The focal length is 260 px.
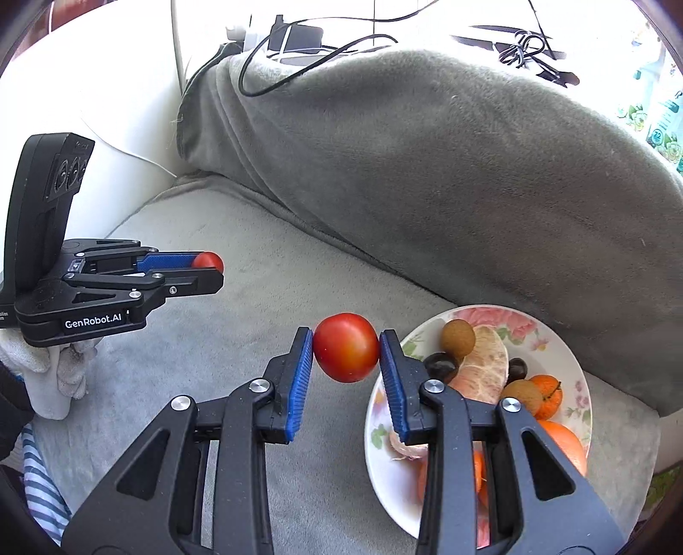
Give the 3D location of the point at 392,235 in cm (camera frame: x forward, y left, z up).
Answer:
(21.9, -4.2, 2.9)

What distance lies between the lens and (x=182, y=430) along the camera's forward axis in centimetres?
5.0

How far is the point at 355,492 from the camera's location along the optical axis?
0.401ft

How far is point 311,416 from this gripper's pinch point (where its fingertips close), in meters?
0.075

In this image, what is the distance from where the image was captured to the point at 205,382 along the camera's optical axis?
173mm

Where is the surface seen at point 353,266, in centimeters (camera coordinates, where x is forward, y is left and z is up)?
(25.6, -1.0, 0.3)

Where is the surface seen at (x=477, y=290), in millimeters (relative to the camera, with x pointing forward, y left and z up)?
(204, -115, -17)

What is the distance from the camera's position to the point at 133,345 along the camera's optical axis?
18.7 centimetres

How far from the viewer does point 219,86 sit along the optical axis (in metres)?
0.234

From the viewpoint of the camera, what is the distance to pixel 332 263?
0.259 metres

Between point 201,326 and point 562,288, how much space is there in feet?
0.988

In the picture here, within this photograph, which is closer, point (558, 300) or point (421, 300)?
point (558, 300)

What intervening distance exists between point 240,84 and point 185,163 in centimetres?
29.2

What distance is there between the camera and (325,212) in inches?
10.01

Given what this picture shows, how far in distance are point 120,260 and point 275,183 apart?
0.183m

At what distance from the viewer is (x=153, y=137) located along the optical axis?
317mm

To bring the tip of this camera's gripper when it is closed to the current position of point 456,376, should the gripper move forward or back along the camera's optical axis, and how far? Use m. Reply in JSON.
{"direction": "forward", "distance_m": 0.026}

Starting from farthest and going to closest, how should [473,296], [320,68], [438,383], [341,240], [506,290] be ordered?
[341,240]
[473,296]
[506,290]
[320,68]
[438,383]

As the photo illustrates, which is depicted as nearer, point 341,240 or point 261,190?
point 341,240

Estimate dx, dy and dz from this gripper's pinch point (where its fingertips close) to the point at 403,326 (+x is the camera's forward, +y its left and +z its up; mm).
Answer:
(79, -48, -10)

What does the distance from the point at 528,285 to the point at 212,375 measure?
260 millimetres

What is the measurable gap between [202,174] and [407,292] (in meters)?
0.386

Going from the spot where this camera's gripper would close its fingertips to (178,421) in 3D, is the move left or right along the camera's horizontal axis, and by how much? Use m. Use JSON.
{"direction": "left", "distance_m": 0.046}

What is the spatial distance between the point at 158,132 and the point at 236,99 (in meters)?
0.218

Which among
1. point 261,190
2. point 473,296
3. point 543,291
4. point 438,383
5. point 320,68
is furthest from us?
point 261,190

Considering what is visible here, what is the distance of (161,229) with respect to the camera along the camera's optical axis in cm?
30.6

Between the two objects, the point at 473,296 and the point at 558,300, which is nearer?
the point at 558,300
